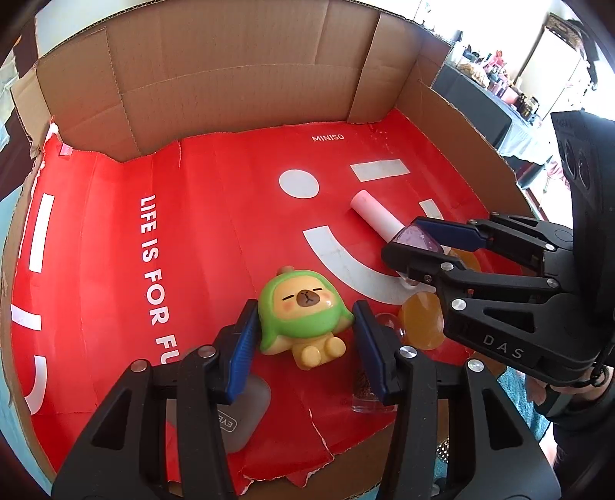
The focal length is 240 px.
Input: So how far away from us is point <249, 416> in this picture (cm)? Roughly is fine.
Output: 9
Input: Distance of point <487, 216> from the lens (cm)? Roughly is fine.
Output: 17
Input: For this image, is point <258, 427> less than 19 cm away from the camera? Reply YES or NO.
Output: YES
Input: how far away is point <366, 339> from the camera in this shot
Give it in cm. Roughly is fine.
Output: 9
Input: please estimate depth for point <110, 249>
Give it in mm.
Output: 122
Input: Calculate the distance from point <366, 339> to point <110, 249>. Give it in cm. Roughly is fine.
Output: 17
